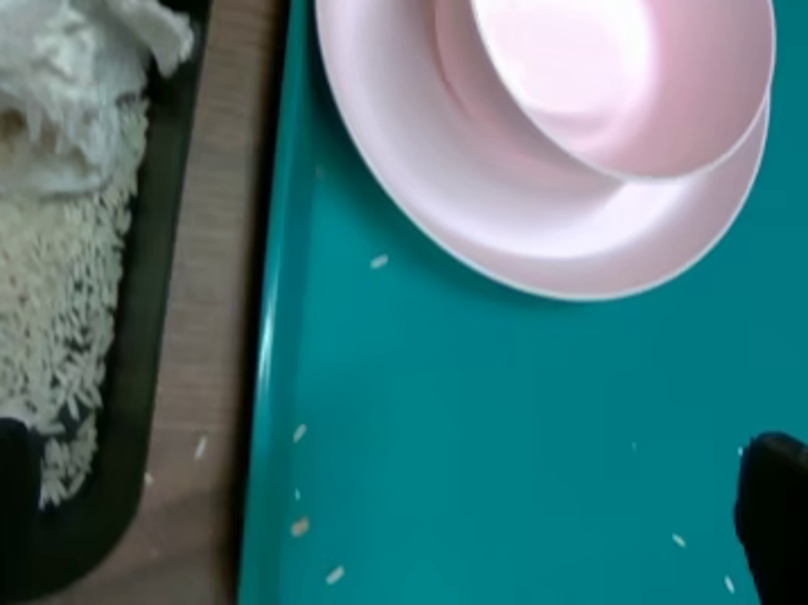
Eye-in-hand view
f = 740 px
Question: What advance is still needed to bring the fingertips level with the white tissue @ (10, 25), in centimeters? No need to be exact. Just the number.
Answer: 10

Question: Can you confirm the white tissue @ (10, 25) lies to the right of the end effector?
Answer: no

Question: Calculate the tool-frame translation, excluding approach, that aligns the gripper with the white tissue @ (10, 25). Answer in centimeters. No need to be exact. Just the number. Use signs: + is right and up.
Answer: [-9, 3]

